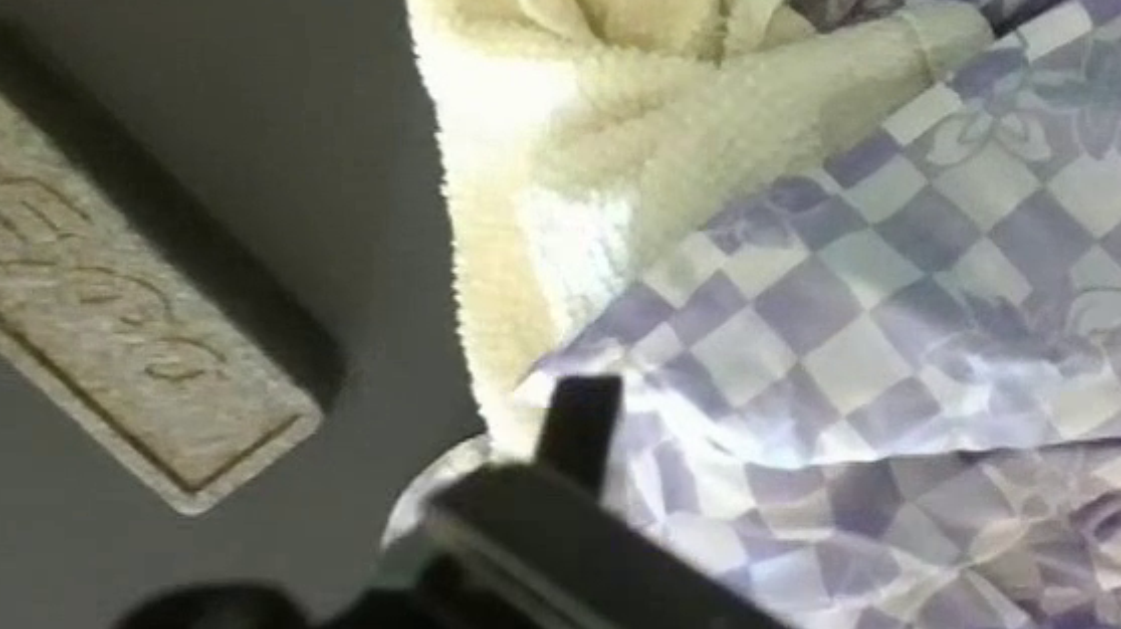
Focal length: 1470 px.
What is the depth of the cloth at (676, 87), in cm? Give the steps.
Physical span ≈ 12.3 cm
Edges: (441, 140), (980, 21)
Span in the image = √((980 − 441)² + (140 − 21)²) = 552 px
Distance = focal length × physical span / span in the image = 1470 × 12.3 / 552 = 32.8 cm
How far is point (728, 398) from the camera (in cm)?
25.8
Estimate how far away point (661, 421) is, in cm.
26.4
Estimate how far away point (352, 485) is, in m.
0.410
